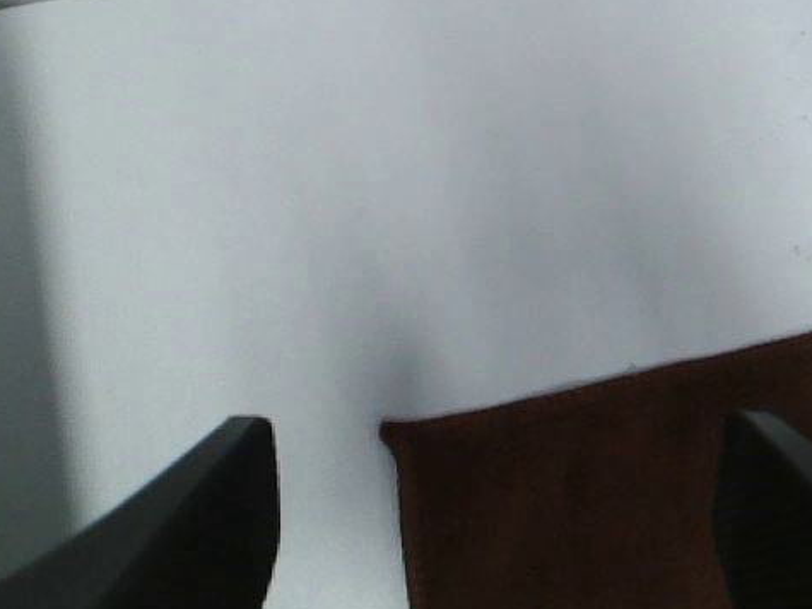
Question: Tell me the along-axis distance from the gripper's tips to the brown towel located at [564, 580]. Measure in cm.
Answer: 7.9 cm along the approach axis.

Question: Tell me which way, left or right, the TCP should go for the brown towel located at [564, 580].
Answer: Pretty sure it's right.

